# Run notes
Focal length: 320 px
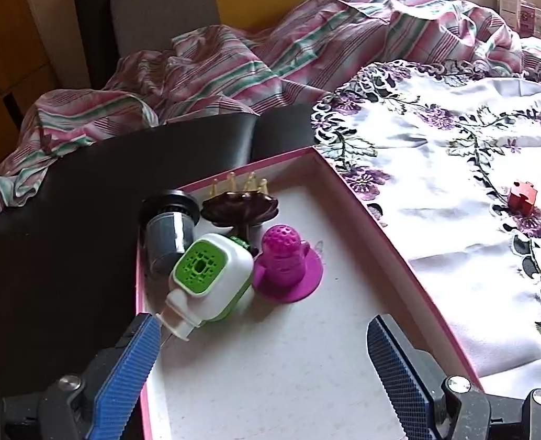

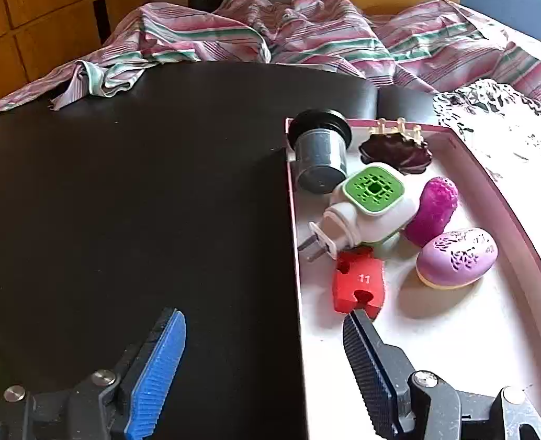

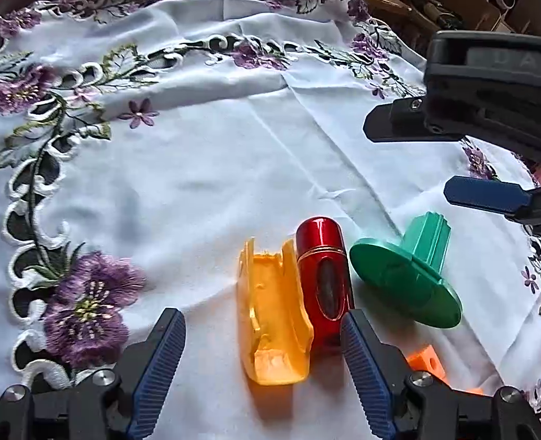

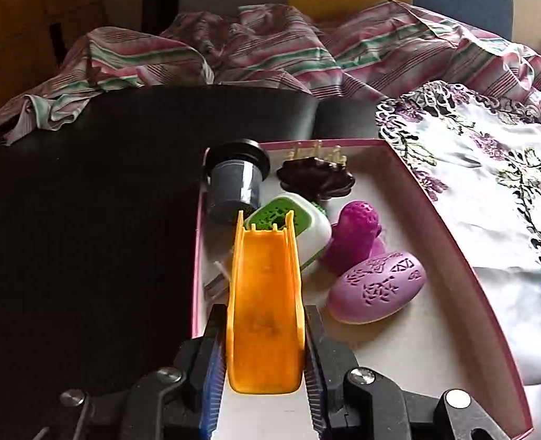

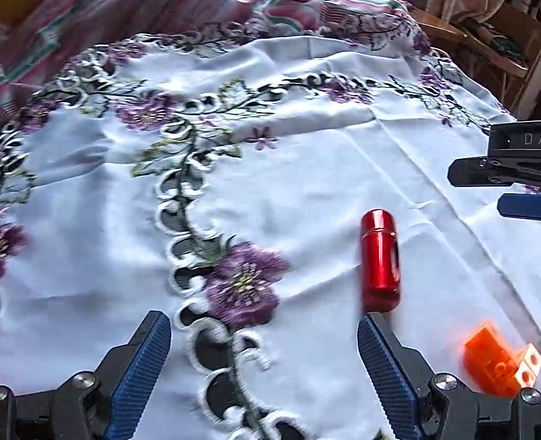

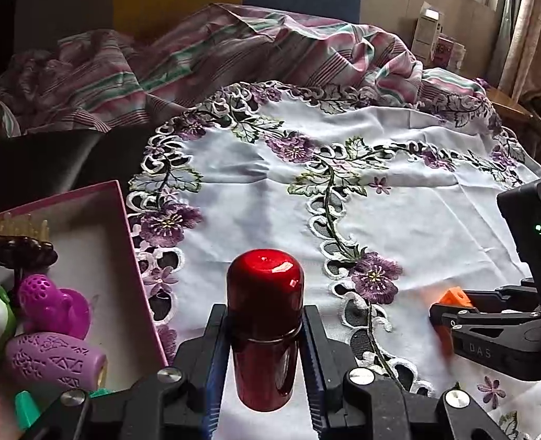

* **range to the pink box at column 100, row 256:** 9.2 inches.
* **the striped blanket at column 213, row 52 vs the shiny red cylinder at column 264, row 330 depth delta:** 19.7 inches.
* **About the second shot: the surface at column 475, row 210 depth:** 9.9 inches.
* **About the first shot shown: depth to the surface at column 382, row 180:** 12.6 inches.
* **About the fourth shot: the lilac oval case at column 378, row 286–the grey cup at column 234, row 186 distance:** 5.0 inches.
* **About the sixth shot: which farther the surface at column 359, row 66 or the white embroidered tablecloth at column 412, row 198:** The surface at column 359, row 66.
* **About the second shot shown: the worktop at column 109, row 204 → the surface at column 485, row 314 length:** 12.9 inches.
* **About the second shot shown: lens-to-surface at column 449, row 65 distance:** 22.3 inches.
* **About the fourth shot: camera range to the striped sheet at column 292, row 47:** 24.2 inches.
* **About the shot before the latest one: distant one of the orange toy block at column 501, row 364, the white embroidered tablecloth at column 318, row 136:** The white embroidered tablecloth.
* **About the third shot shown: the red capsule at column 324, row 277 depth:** 5.8 inches.
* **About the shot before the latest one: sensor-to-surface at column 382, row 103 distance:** 14.4 inches.
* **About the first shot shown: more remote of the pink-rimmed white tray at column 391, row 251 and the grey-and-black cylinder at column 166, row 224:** The grey-and-black cylinder.
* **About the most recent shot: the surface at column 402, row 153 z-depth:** 17.1 inches.
